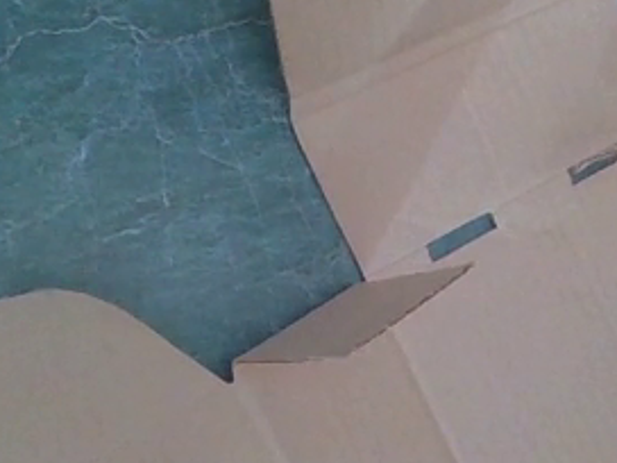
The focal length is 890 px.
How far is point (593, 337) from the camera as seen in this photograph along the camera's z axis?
8.96 inches

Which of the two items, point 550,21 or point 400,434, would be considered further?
point 550,21

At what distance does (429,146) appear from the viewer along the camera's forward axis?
0.720ft

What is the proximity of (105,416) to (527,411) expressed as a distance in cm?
10.3

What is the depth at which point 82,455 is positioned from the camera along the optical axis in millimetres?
191

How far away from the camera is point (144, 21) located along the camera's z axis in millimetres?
204

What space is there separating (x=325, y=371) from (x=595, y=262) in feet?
0.259

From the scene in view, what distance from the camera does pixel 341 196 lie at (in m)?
0.212

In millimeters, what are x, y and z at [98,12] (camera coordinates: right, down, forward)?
(-45, -47, 201)

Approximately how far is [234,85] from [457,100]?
0.182 ft

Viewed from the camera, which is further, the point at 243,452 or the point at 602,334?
the point at 602,334

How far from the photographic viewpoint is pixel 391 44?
0.708ft

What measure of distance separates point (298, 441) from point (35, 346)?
61 mm

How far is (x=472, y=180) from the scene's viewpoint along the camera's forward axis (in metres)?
0.222

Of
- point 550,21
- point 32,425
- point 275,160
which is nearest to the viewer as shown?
point 32,425

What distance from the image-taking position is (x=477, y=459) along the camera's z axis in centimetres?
21.5

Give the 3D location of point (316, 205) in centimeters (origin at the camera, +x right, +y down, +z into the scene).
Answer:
(0.2, -0.6, 21.1)

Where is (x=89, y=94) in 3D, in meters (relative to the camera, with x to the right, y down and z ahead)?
(-0.047, -0.029, 0.199)

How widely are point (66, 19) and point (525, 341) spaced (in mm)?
131

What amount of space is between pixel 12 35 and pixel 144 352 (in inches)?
2.85

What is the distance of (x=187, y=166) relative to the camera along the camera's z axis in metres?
0.203

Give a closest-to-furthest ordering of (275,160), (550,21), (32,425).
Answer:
1. (32,425)
2. (275,160)
3. (550,21)

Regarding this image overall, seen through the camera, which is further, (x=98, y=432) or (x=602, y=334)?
(x=602, y=334)
